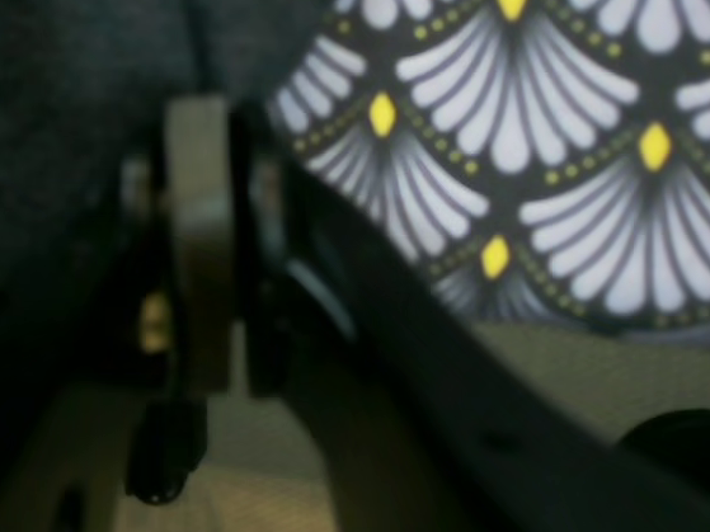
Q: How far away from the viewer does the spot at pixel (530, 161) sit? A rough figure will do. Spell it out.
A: Eleven centimetres.
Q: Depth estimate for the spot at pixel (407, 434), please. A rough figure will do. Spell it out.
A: Six centimetres.
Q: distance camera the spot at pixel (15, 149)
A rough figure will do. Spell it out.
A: Twelve centimetres.
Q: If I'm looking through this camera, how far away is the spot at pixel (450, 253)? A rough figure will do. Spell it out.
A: Twelve centimetres.
